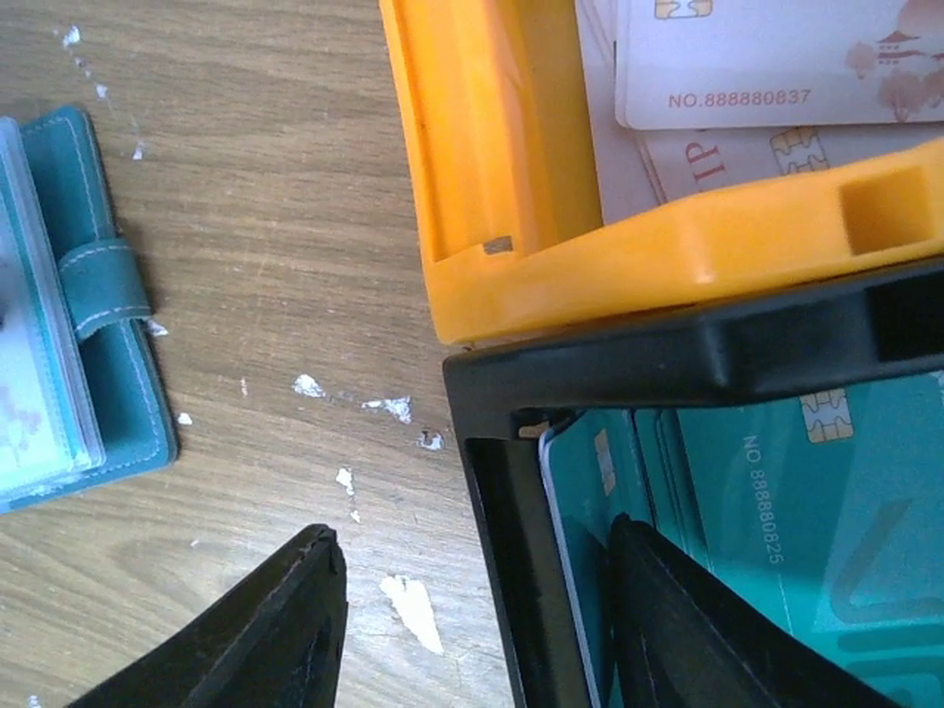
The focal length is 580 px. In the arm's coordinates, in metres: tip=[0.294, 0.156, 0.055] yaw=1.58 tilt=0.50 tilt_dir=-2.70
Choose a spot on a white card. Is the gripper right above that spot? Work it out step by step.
White card: at (702, 62)
Spot straight below the gripper: (518, 490)
Error right in the picture ≈ 0.041 m
Error up in the picture ≈ 0.093 m
Picture right, in the arm's axes = (cos(yaw), sin(yaw)) = (cos(1.58), sin(1.58)) = (-0.009, 1.000)
Picture up, in the arm's axes = (-sin(yaw), cos(yaw)) = (-1.000, -0.009)
Move = error right · picture right + error up · picture up = 0.041 · (-0.009, 1.000) + 0.093 · (-1.000, -0.009) = (-0.093, 0.040) m
New position = tip + move = (0.294, 0.156) + (-0.093, 0.040) = (0.201, 0.196) m
Length of the move = √((-0.093)² + 0.040²) = 0.101 m
Lined up (within 0.02 m)? 0.101 ≥ 0.02, so no
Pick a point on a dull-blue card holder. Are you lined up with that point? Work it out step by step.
Dull-blue card holder: at (103, 288)
Spot straight below the gripper: (518, 490)
Error right in the picture ≈ -0.105 m
Error up in the picture ≈ 0.051 m
Picture right, in the arm's axes = (cos(yaw), sin(yaw)) = (cos(1.58), sin(1.58)) = (-0.009, 1.000)
Picture up, in the arm's axes = (-sin(yaw), cos(yaw)) = (-1.000, -0.009)
Move = error right · picture right + error up · picture up = -0.105 · (-0.009, 1.000) + 0.051 · (-1.000, -0.009) = (-0.050, -0.105) m
New position = tip + move = (0.294, 0.156) + (-0.050, -0.105) = (0.244, 0.051) m
Length of the move = √((-0.050)² + (-0.105)²) = 0.116 m
Lined up (within 0.02 m)? 0.116 ≥ 0.02, so no
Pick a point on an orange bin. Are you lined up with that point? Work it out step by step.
Orange bin: at (519, 257)
Spot straight below the gripper: (518, 490)
Error right in the picture ≈ 0.008 m
Error up in the picture ≈ 0.048 m
Picture right, in the arm's axes = (cos(yaw), sin(yaw)) = (cos(1.58), sin(1.58)) = (-0.009, 1.000)
Picture up, in the arm's axes = (-sin(yaw), cos(yaw)) = (-1.000, -0.009)
Move = error right · picture right + error up · picture up = 0.008 · (-0.009, 1.000) + 0.048 · (-1.000, -0.009) = (-0.048, 0.008) m
New position = tip + move = (0.294, 0.156) + (-0.048, 0.008) = (0.246, 0.164) m
Length of the move = √((-0.048)² + 0.008²) = 0.049 m
Lined up (within 0.02 m)? 0.049 ≥ 0.02, so no
